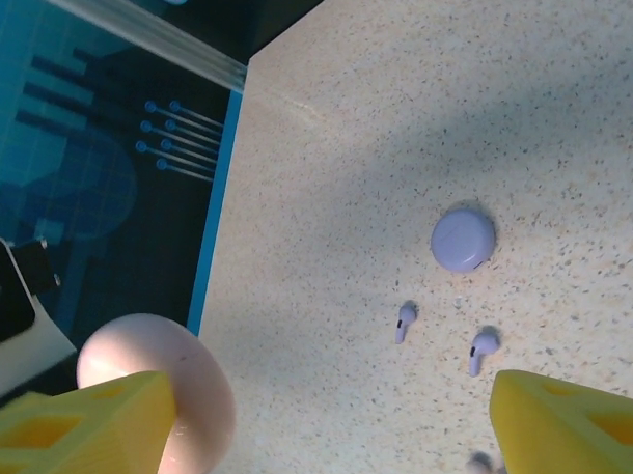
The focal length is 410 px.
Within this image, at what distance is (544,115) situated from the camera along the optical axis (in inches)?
11.52

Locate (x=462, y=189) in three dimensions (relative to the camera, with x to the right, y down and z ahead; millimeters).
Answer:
(120, -39, 333)

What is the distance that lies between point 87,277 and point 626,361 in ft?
2.191

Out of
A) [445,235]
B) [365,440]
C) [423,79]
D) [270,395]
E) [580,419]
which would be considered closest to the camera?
[580,419]

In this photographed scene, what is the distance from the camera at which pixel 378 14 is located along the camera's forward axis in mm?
475

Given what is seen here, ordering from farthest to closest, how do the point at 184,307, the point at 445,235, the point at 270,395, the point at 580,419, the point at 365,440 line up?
the point at 184,307
the point at 270,395
the point at 365,440
the point at 445,235
the point at 580,419

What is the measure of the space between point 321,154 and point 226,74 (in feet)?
1.272

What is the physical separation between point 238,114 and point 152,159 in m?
0.180

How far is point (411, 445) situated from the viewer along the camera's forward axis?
31.4 cm

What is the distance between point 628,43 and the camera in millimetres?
260

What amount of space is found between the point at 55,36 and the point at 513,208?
69.3 cm

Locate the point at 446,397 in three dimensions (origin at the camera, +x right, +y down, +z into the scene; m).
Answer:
(0.098, 0.121, 0.300)

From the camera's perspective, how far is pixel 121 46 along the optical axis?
0.681 m

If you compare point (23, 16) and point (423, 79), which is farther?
point (23, 16)

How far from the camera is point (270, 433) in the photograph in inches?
17.84

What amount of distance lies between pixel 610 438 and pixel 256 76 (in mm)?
729

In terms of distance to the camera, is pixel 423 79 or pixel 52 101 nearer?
pixel 423 79

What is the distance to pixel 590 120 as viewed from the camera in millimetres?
267

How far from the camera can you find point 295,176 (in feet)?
1.753

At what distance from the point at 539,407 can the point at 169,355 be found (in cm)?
8.1

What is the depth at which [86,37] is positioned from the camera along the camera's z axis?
64.8 cm

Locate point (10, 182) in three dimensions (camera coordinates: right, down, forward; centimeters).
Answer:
(-43.3, -7.8, 57.8)

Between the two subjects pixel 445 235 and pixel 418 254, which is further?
pixel 418 254
